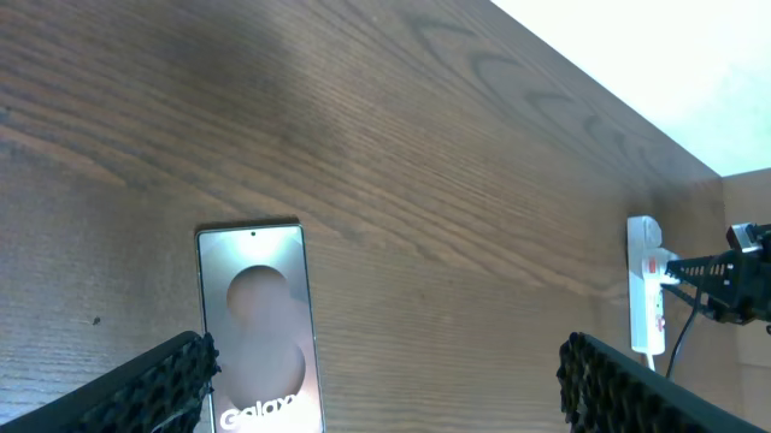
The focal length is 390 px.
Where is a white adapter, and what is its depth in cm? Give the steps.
Position in the image: (648, 257)
Edges: (652, 219), (652, 354)
Span in pixels = 354 - 219 = 135 px
Real span ≈ 20.3 cm
Depth = focal length × real span / span in pixels = 390 × 20.3 / 135 = 58.6 cm
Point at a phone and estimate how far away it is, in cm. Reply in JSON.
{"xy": [253, 270], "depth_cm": 28.6}
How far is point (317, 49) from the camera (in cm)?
35.2
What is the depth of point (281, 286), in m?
0.295
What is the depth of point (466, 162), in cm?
43.7
